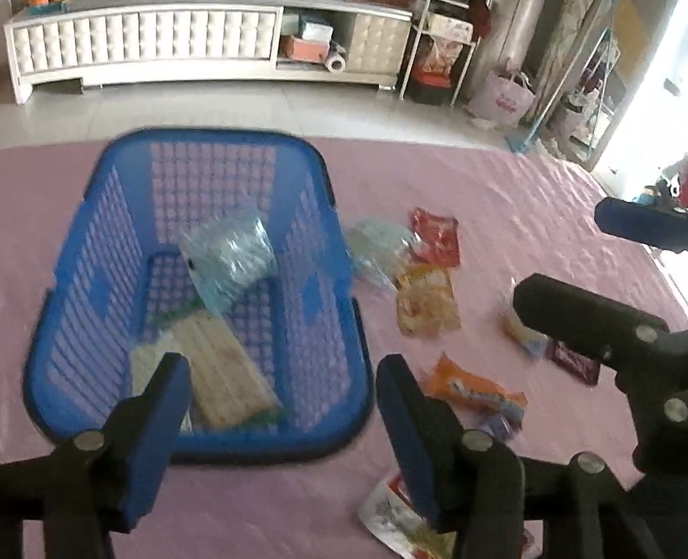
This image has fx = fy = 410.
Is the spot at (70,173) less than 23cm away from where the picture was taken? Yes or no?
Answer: No
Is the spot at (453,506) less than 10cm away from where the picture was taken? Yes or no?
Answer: Yes
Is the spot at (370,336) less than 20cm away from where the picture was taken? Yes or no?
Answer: No
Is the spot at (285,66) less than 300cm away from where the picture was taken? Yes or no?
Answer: Yes
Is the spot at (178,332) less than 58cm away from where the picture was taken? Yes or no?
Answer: Yes
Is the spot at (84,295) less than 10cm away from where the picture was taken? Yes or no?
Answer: No
